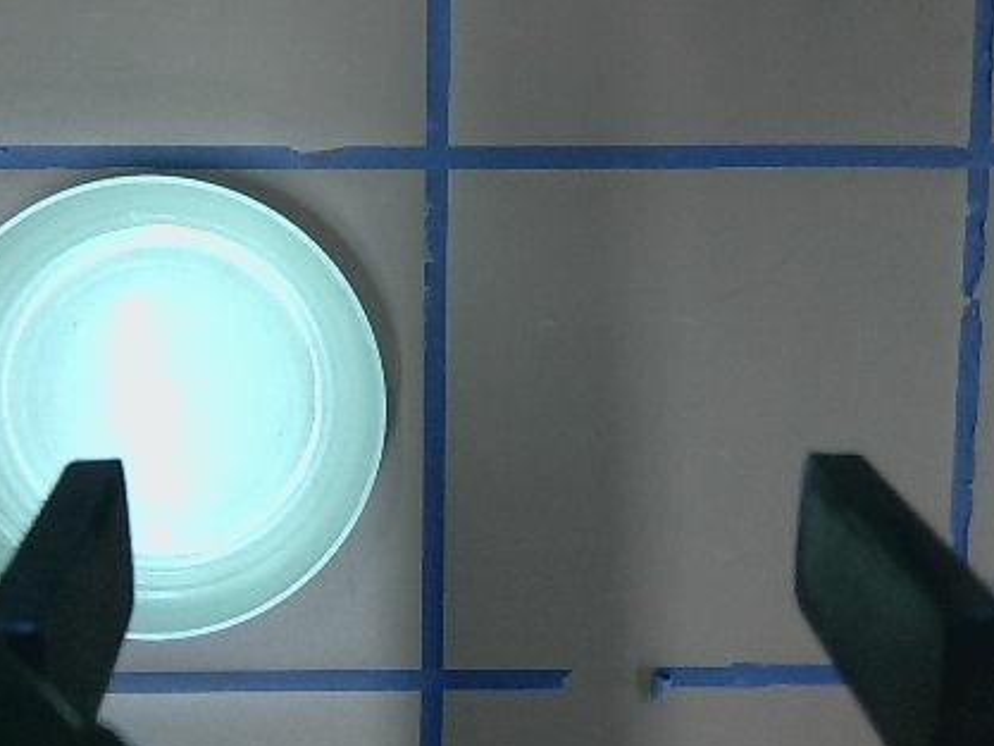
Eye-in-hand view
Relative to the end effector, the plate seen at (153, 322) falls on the left.
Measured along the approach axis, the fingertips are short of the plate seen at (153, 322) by 31.3 cm.
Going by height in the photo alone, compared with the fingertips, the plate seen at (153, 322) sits higher.
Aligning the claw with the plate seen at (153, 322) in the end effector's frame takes 11.7 cm to the left and 7.1 cm down.
